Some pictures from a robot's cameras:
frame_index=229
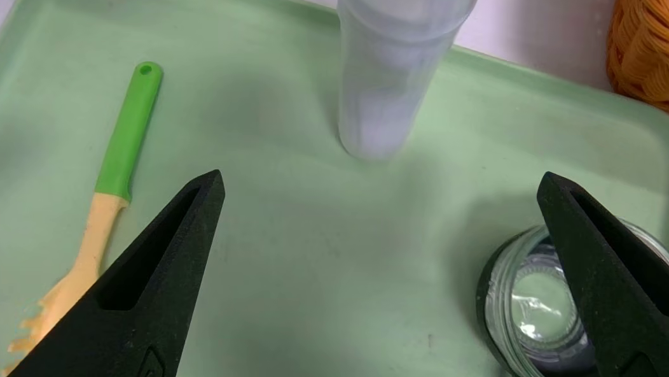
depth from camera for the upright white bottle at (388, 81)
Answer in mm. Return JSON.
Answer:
{"answer_mm": 140}
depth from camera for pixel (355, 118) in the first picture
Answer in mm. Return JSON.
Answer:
{"answer_mm": 180}
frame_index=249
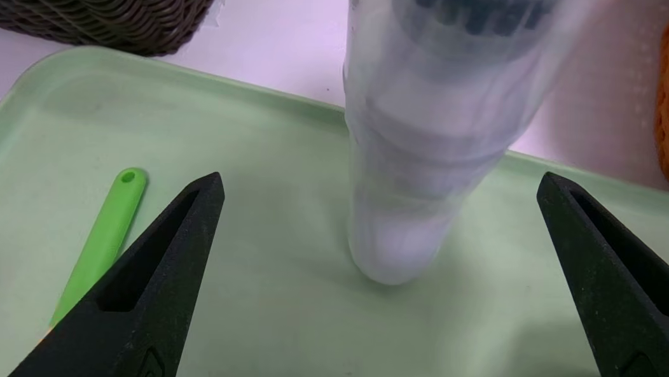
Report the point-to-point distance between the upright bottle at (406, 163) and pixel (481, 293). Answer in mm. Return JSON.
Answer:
{"answer_mm": 115}
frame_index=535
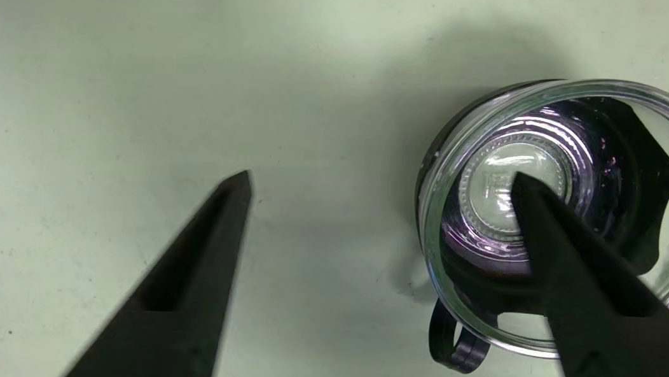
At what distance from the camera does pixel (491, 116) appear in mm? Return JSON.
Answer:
{"answer_mm": 104}
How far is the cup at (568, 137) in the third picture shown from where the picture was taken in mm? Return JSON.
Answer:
{"answer_mm": 126}
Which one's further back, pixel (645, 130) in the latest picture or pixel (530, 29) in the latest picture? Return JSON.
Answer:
{"answer": "pixel (530, 29) in the latest picture"}
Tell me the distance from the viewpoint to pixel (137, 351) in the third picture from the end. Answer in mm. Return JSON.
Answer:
{"answer_mm": 69}
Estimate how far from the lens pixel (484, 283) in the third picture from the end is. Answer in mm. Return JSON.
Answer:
{"answer_mm": 189}
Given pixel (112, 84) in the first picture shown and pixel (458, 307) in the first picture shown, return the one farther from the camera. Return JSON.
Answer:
{"answer": "pixel (112, 84) in the first picture shown"}
